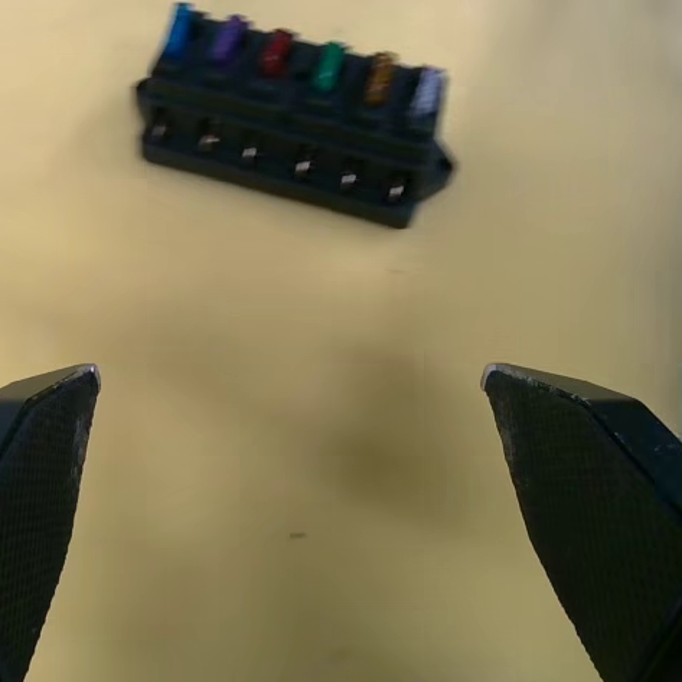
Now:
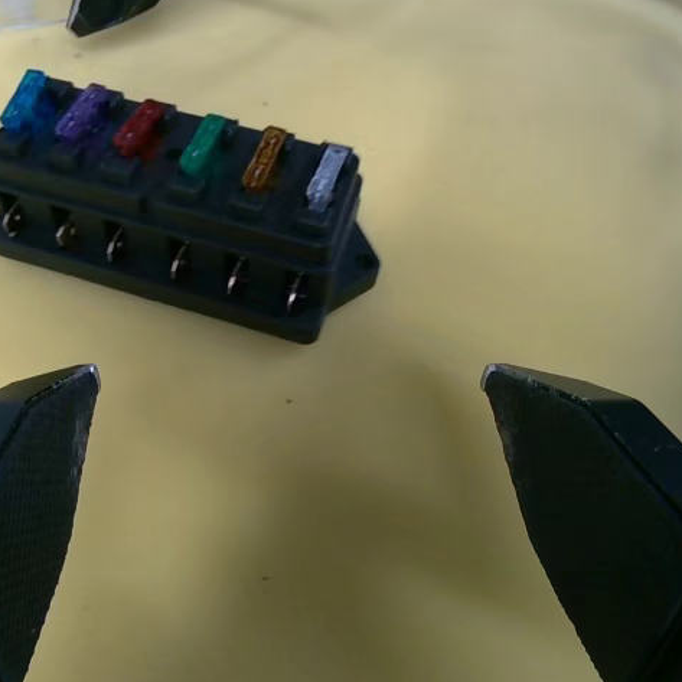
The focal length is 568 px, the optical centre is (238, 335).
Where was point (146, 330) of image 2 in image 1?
[271, 222]
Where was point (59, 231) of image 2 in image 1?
[205, 139]
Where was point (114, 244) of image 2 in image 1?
[250, 149]
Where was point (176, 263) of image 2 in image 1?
[305, 164]
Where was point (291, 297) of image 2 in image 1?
[395, 190]
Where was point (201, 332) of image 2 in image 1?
[316, 222]
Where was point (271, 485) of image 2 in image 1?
[390, 331]
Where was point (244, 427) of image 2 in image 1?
[362, 292]
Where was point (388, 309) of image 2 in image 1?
[464, 203]
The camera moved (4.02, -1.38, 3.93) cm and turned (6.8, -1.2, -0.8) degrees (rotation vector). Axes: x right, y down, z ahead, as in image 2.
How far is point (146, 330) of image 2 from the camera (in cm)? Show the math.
In image 1: (271, 222)
Lens distortion: small
With the camera's turn undone = (271, 222) rotated by (-6.8, 1.2, 0.8) degrees = (283, 291)
Parallax in x = 283 - 146 = 137 px
Pixels from centre = 283 - 238 = 45 px
Depth = (focal length × move right - pixels from centre × move ahead) / parallax = (568 × 4.02 - 45 × 3.93) / 137 = (2283.36 - 176.85) / 137 = 2106.51 / 137 = 15.4 cm
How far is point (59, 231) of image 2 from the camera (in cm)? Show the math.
In image 1: (205, 139)
Lens distortion: small
With the camera's turn undone = (205, 139) rotated by (-6.8, 1.2, 0.8) degrees = (220, 212)
Parallax in x = 220 - 59 = 161 px
Pixels from centre = 220 - 238 = -18 px
Depth = (focal length × move right - pixels from centre × move ahead) / parallax = (568 × 4.02 - (-18) × 3.93) / 161 = (2283.36 - (-70.74)) / 161 = 2354.1 / 161 = 14.6 cm
